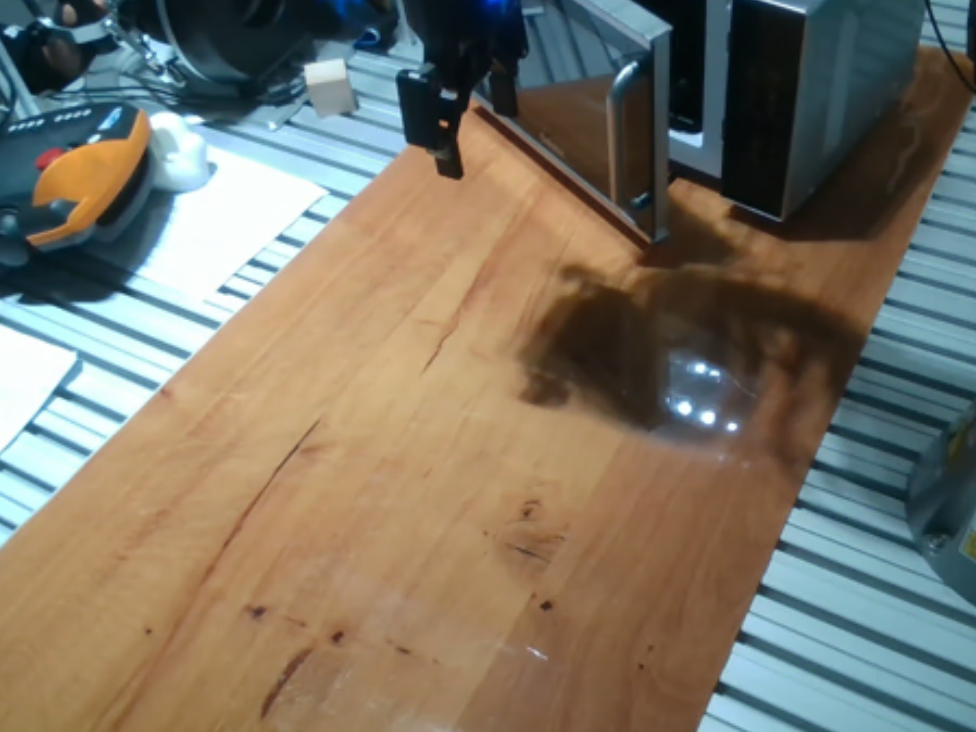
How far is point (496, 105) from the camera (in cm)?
86.0
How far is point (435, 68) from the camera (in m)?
0.737
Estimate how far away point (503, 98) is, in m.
0.851
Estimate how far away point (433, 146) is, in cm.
75.4
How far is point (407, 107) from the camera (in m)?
0.740
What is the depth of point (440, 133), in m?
0.756
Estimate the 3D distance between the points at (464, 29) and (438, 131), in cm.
7.8
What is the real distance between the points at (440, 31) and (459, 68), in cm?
4.0
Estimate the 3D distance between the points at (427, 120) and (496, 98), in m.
0.129
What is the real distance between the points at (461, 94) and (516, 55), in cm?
9.6
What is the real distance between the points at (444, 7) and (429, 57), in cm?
4.6
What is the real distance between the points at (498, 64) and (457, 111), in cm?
6.6
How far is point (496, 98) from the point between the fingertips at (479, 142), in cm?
4.5
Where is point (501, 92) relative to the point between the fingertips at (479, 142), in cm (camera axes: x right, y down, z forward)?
1.7, -4.4, 0.8
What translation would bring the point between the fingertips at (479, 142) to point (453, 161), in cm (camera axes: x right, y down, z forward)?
-1.5, 2.5, -4.3
